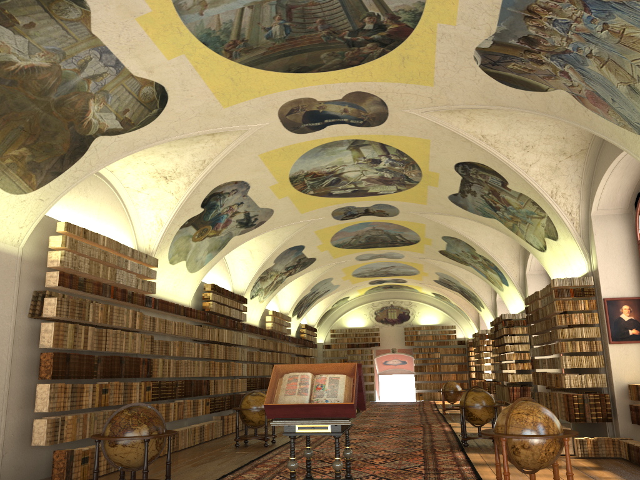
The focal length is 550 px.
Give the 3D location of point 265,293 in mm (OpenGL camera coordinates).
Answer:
(-2415, -1870, -24466)

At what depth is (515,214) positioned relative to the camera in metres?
15.1

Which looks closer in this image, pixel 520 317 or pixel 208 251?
pixel 208 251

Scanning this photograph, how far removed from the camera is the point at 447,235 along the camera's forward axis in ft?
69.6

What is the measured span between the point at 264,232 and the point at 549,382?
33.1 ft

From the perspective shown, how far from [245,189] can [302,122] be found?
3426 mm

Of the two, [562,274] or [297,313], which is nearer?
[562,274]

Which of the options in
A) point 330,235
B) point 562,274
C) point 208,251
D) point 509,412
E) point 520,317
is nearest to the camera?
point 509,412

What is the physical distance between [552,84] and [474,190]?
6.42 m

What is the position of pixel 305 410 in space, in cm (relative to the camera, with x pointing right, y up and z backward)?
(-19, -218, -757)

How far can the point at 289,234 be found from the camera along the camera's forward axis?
20726 millimetres

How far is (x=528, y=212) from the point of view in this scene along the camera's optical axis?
14361 mm

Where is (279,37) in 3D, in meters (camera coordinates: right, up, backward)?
(-0.69, 3.66, -9.52)

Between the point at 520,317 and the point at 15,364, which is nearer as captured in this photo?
the point at 15,364

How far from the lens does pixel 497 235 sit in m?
19.8

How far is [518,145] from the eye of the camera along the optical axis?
12.2m

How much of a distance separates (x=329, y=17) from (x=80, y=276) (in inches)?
282

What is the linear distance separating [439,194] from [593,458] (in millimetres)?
8293

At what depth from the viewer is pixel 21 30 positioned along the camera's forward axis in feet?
25.1

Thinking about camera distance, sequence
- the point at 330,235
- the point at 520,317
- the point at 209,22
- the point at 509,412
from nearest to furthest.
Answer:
1. the point at 509,412
2. the point at 209,22
3. the point at 520,317
4. the point at 330,235

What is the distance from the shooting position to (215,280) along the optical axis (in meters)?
20.4

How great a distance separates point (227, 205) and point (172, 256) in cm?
209

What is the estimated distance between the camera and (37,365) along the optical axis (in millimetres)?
10523
